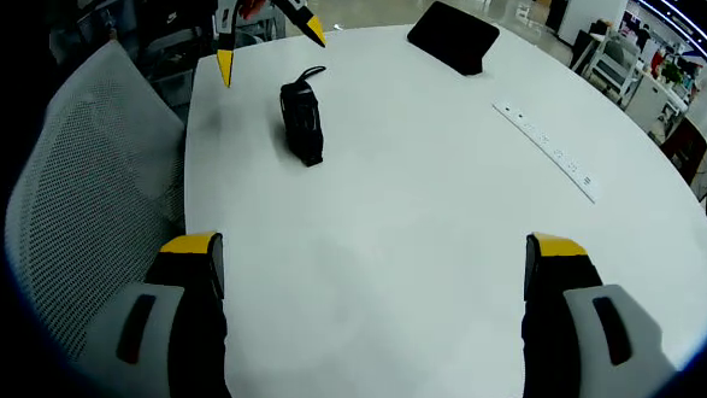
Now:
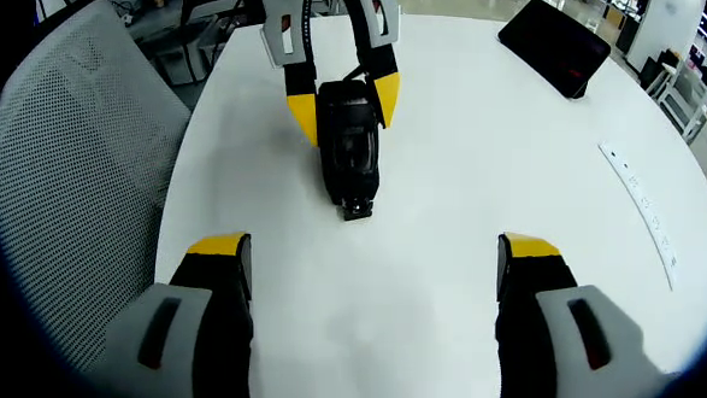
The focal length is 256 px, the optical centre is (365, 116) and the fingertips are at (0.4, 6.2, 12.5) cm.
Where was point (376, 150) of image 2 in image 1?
[317, 116]
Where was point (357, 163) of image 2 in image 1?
[308, 124]
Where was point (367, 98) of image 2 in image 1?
[310, 89]
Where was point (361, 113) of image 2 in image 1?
[307, 97]
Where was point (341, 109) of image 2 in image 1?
[296, 97]
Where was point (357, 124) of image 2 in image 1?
[305, 103]
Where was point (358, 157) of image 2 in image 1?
[308, 120]
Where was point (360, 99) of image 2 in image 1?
[306, 89]
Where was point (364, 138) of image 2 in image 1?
[310, 110]
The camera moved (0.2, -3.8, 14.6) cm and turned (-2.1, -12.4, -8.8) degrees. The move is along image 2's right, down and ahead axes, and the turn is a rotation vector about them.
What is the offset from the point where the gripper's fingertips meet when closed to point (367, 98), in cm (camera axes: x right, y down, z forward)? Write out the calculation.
Match in image 1: (310, 89)
Lens distortion: too large to triangulate
Estimated depth: about 19.1 cm
Right of the camera = (x - centre x) * depth / focal length = (367 - 365) * 19.1 / 256 = 0.1 cm
Down from the camera = (y - centre y) * depth / focal length = (98 - 116) * 19.1 / 256 = -1.3 cm
Offset = (right, down, depth) - fingertips = (0.1, -1.3, 19.1) - (0.4, 6.2, 12.5) = (-0.3, -7.5, 6.6) cm
Would the fingertips close on that exact spot? no
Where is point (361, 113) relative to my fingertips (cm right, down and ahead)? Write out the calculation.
Match in image 1: (307, 97)
Lens distortion: too large to triangulate
Estimated depth: about 18.1 cm
Right of the camera = (x - centre x) * depth / focal length = (361 - 365) * 18.1 / 256 = -0.3 cm
Down from the camera = (y - centre y) * depth / focal length = (113 - 116) * 18.1 / 256 = -0.2 cm
Offset = (right, down, depth) - fingertips = (-0.3, -0.2, 18.1) - (0.4, 6.2, 12.5) = (-0.7, -6.4, 5.6) cm
Would the fingertips close on that exact spot? no
